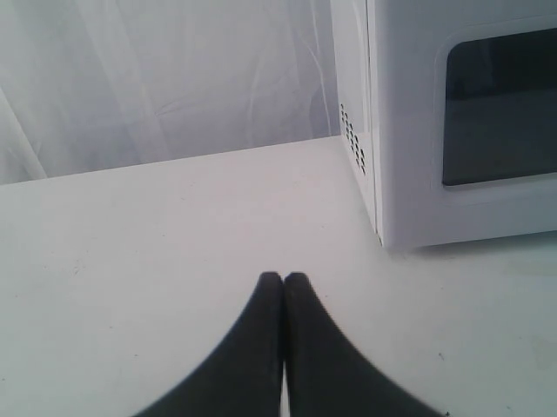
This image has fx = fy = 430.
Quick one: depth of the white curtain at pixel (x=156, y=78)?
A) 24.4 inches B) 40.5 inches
A
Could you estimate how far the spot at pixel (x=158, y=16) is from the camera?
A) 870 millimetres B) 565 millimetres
B
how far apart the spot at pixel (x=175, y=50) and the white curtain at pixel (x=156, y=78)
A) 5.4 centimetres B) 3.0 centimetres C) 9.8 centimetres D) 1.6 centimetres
A
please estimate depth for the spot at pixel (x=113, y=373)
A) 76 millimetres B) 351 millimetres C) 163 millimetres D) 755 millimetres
B
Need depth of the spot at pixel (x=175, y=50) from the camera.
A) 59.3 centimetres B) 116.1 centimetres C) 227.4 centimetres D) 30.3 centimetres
A
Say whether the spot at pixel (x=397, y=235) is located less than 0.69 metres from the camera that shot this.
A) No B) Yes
B
